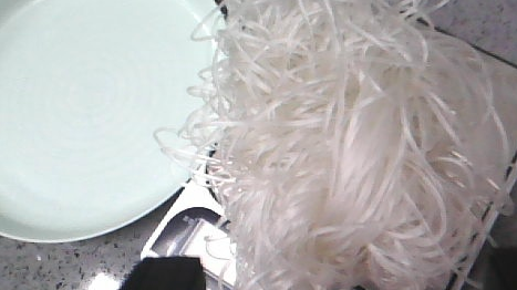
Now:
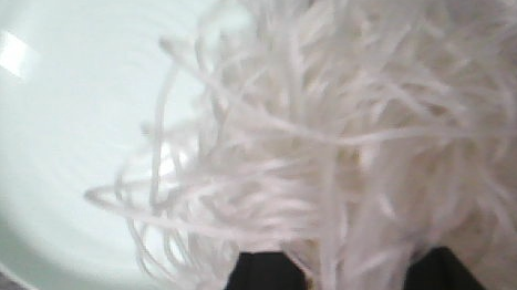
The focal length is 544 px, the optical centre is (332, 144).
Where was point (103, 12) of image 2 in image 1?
[91, 41]
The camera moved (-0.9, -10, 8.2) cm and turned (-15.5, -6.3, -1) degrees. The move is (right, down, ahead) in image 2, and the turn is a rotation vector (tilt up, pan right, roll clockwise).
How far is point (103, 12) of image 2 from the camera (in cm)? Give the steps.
Match in image 1: (91, 41)
Lens distortion: small
Corrected for the turn = (91, 41) rotated by (15.5, 6.3, 1) degrees = (144, -120)
Parallax in y = -120 - 12 = -132 px
Pixels from centre = -120 - 144 = -264 px
Depth = (focal length * move down - pixels from centre * move ahead) / parallax = (544 * (-10) - (-264) * 8.2) / (-132) = (-5440 - (-2164.8)) / (-132) = -3275.2 / (-132) = 24.8 cm
